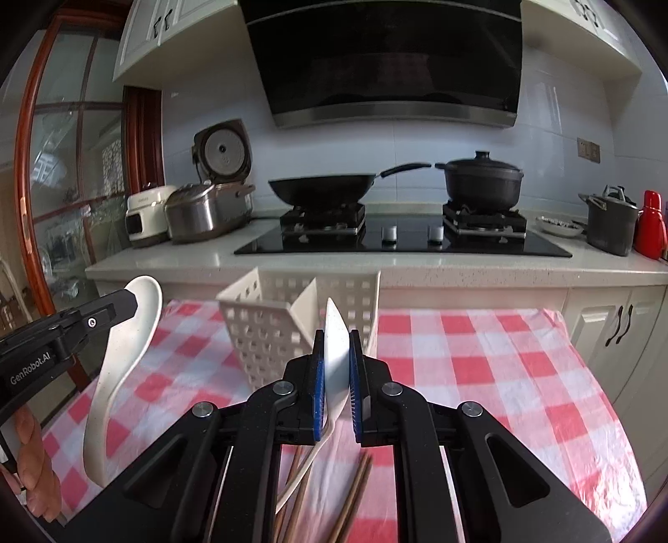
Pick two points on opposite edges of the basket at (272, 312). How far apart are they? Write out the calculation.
Real size ≈ 15.9 cm
Edge pixels: (230, 335), (378, 295)
Apparent size = sqrt((378 - 230)^2 + (335 - 295)^2) = 153 px
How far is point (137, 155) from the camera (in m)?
0.95
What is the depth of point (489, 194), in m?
0.53
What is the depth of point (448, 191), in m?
0.66
